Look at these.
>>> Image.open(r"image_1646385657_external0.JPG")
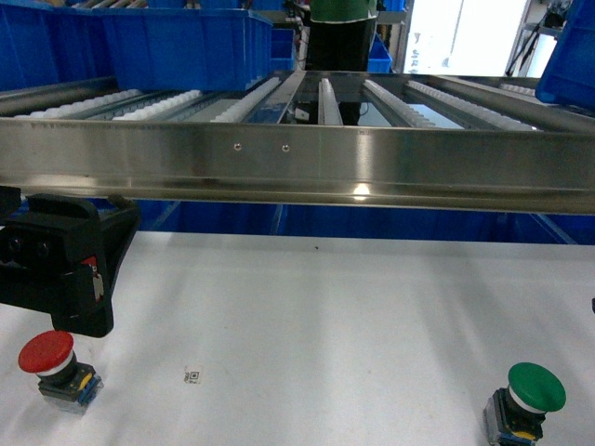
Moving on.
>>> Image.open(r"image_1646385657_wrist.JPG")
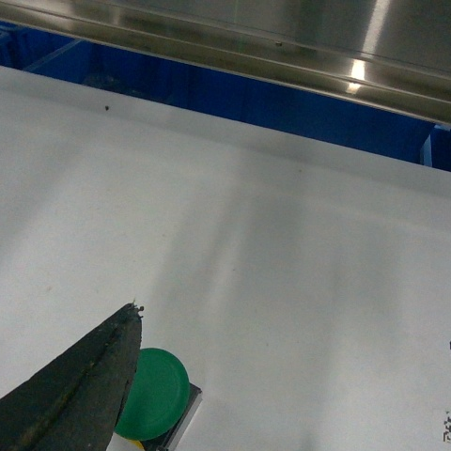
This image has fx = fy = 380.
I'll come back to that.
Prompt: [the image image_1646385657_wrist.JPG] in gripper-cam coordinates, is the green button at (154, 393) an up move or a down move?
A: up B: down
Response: B

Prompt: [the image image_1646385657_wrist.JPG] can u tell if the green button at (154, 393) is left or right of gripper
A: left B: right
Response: A

